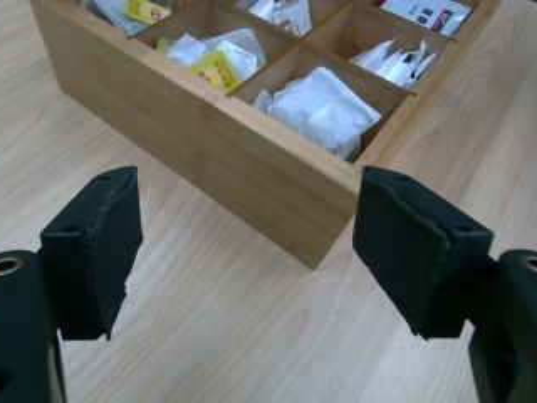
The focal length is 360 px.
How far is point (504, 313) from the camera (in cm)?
6.2
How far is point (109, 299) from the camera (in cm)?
8.1
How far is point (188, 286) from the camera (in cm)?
20.0
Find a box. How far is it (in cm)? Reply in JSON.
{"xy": [271, 175], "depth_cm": 17.9}
